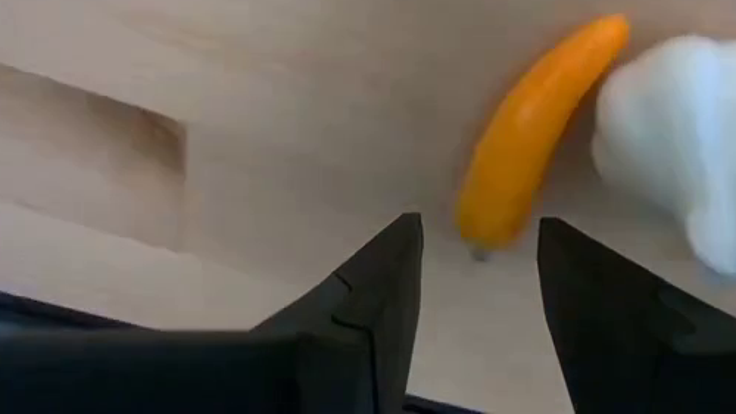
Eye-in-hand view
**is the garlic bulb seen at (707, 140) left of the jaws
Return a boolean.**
False

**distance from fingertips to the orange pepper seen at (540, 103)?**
About 0.037 metres

